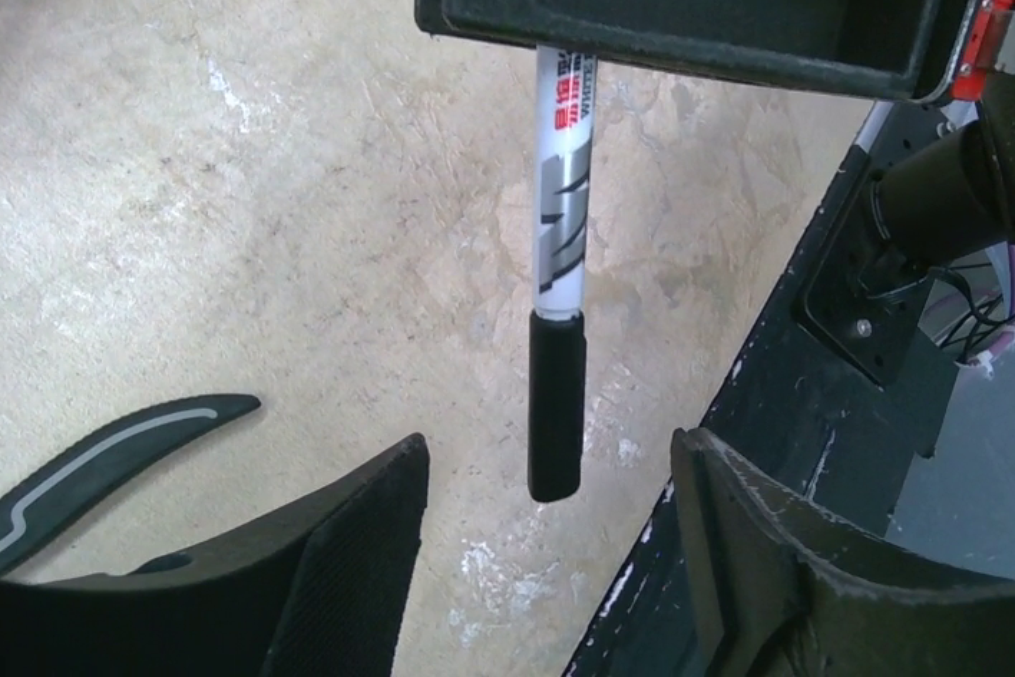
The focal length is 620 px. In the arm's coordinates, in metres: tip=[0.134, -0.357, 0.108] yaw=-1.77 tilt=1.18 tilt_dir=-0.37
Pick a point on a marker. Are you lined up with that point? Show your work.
Marker: at (565, 81)
Spot straight below the gripper: (470, 471)
Error right in the picture ≈ -0.024 m, ignoring height (the point only appears right of the landing spot because of the viewpoint)
Error up in the picture ≈ 0.048 m
Picture right, in the arm's axes = (cos(yaw), sin(yaw)) = (cos(-1.77), sin(-1.77)) = (-0.198, -0.980)
Picture up, in the arm's axes = (-sin(yaw), cos(yaw)) = (0.980, -0.198)
Move = error right × picture right + error up × picture up = -0.024 × (-0.198, -0.980) + 0.048 × (0.980, -0.198) = (0.052, 0.014) m
New position = tip + move = (0.134, -0.357) + (0.052, 0.014) = (0.186, -0.343) m
Length of the move = √(0.052² + 0.014²) = 0.054 m
Lined up (within 0.02 m)? 0.054 ≥ 0.02, so no
